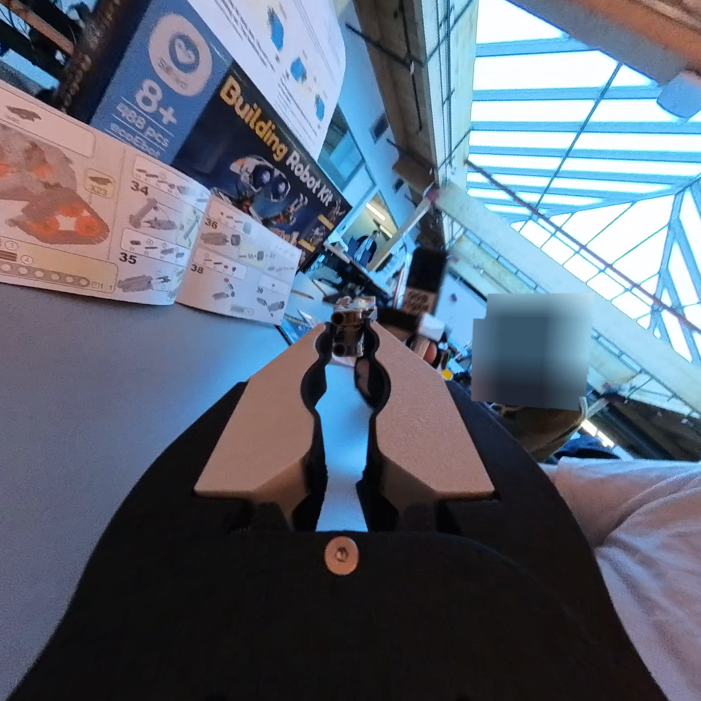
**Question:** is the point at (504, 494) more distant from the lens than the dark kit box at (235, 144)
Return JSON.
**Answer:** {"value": false}

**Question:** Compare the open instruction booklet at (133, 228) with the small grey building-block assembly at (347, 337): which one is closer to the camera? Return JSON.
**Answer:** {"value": "small grey building-block assembly"}

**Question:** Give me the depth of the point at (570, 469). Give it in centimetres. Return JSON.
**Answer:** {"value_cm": 39.4}

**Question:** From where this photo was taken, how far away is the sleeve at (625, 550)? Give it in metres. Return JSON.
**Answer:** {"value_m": 0.297}

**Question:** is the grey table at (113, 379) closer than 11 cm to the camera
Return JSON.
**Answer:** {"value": false}

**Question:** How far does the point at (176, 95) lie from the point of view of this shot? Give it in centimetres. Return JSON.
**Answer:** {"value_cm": 24.2}

